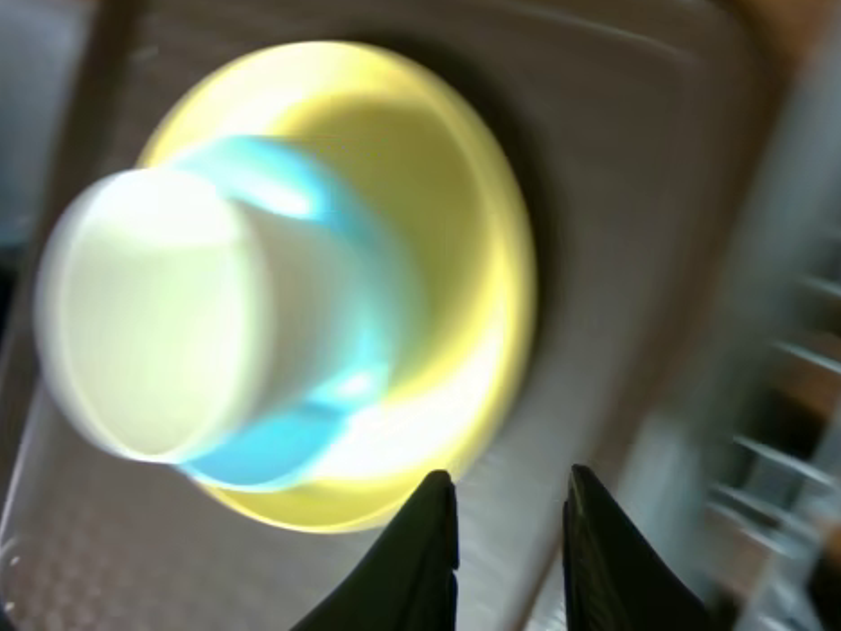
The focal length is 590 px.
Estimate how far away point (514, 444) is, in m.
0.21
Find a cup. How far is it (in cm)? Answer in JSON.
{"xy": [225, 288], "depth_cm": 14.7}
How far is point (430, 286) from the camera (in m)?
0.22
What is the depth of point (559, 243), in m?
0.21
